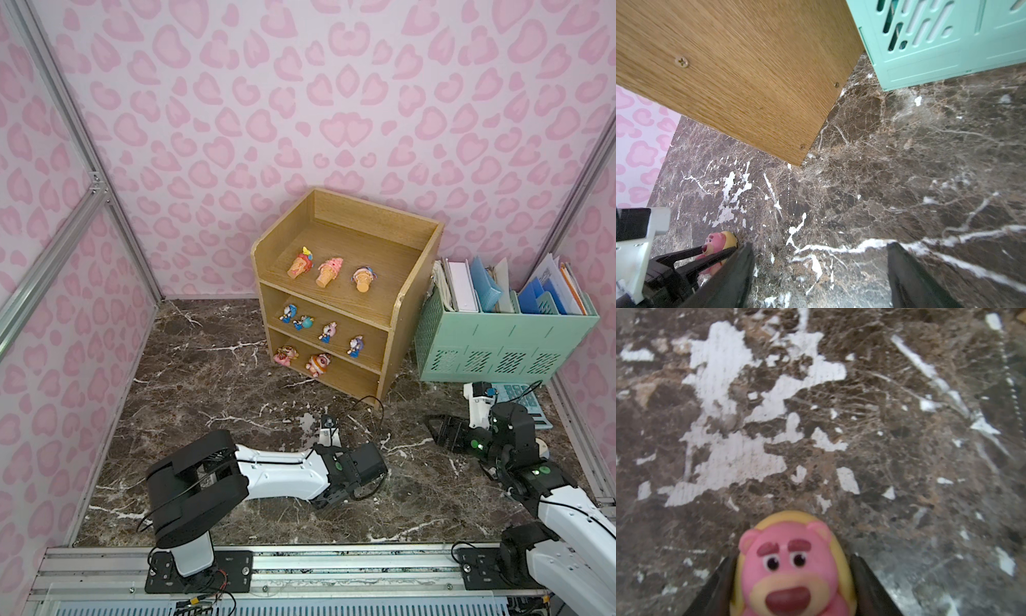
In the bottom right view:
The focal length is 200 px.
(1) Quick one: depth of the spot at pixel x=696, y=357?
(a) 28.2 centimetres (b) 10.5 centimetres (c) 17.2 centimetres
Solution: b
(2) Let me check the distance from the chubby pink bear toy at x=792, y=583 to the spot at pixel x=1015, y=382.
(a) 15.1 centimetres (b) 32.6 centimetres
Solution: a
(3) Length of the straight line joining the spot at pixel x=997, y=529 and the spot at pixel x=619, y=463?
(a) 6.4 centimetres (b) 11.4 centimetres (c) 20.3 centimetres (d) 3.6 centimetres
Solution: c
(4) Give an estimate of the distance between the spot at pixel x=696, y=357 and the spot at pixel x=857, y=384.
(a) 4.7 centimetres (b) 9.5 centimetres (c) 3.3 centimetres (d) 6.7 centimetres
Solution: b
(5) If I'm looking through this camera, how far away is the spot at pixel x=1015, y=382?
(a) 12.4 centimetres (b) 6.3 centimetres
Solution: a
(6) Of the spot at pixel x=883, y=596 and the spot at pixel x=857, y=384, which has the smaller depth?
(a) the spot at pixel x=883, y=596 (b) the spot at pixel x=857, y=384
Solution: a
